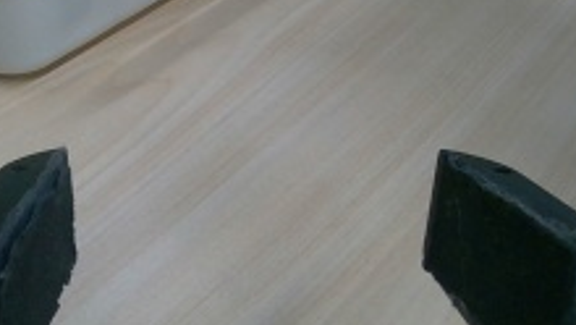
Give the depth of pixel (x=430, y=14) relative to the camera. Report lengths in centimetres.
28.3
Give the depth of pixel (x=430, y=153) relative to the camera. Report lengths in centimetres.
23.0
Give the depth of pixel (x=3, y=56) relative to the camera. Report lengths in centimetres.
18.9
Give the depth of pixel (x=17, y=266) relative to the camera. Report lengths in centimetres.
6.6
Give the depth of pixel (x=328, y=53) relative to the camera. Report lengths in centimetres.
25.2
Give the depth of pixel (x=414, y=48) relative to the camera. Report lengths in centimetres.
26.6
